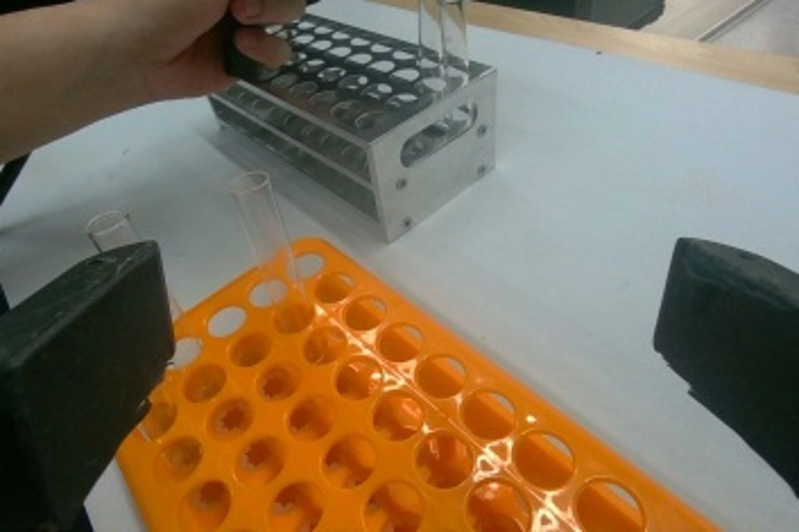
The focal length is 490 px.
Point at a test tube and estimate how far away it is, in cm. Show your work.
Pixel: (252, 193)
Endpoints: (253, 258), (290, 246)
Size in pixels = sqrt((290 - 253)**2 + (258 - 246)**2) = 39 px
Physical size ~ 1.5 cm
Distance = focal length * physical size / size in pixels = 490 * 1.5 / 39 = 18.8 cm
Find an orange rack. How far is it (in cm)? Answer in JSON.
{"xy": [336, 422], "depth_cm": 17.5}
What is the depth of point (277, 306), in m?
0.216
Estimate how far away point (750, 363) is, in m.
0.070
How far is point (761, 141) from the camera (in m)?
0.321
